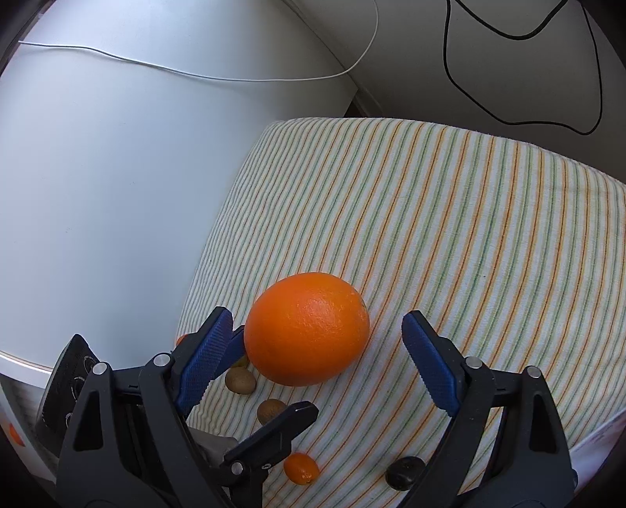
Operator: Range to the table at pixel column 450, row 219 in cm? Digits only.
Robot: 12.4
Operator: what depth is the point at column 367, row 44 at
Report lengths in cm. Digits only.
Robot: 24.7
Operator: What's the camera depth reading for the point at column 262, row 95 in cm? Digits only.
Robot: 27.0
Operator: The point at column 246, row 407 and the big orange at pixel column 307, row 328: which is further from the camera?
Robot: point at column 246, row 407
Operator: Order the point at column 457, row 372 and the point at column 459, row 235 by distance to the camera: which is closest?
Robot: point at column 457, row 372
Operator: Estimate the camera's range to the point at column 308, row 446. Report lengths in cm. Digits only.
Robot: 13.1
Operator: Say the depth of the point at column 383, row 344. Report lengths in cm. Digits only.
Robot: 12.9
